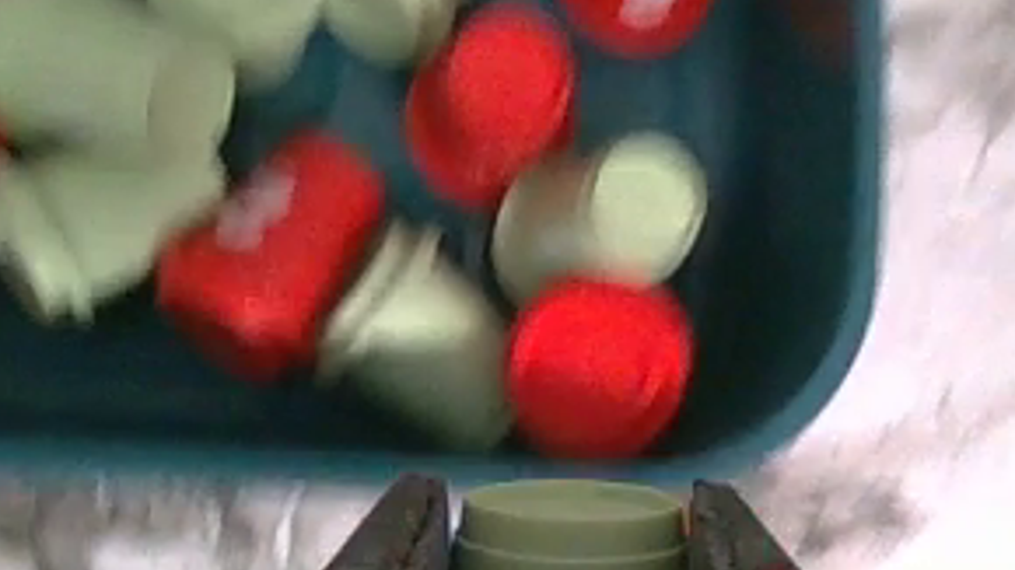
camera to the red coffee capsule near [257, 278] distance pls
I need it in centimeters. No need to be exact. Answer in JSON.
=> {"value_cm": 27}
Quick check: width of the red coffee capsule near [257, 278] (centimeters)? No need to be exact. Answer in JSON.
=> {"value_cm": 3}
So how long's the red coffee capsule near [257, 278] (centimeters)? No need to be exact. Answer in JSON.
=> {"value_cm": 5}
